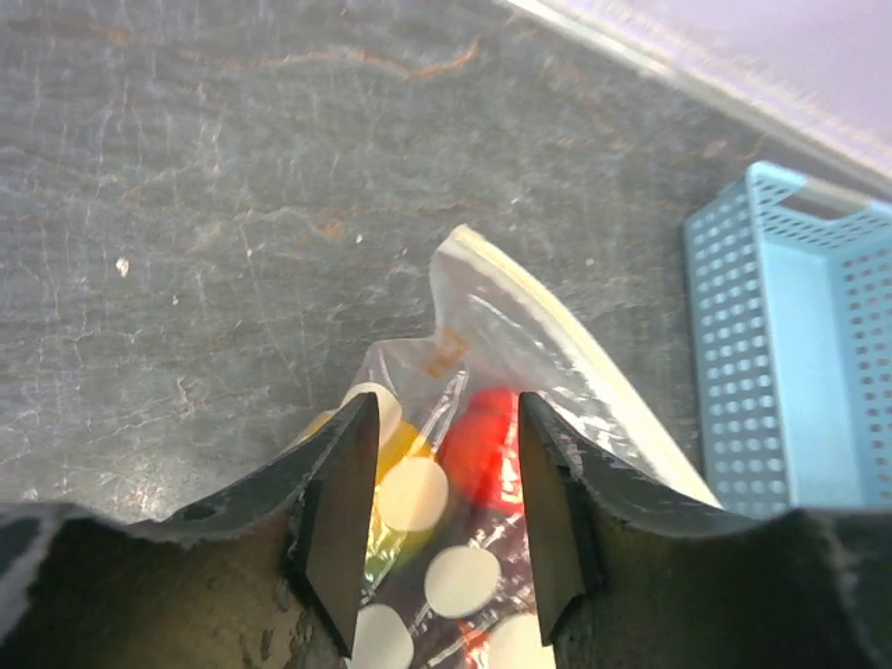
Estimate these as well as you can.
Give the along-axis distance from the fingertip plane to the white zipper.
(A) 7 cm
(B) 13 cm
(C) 55 cm
(D) 27 cm
A
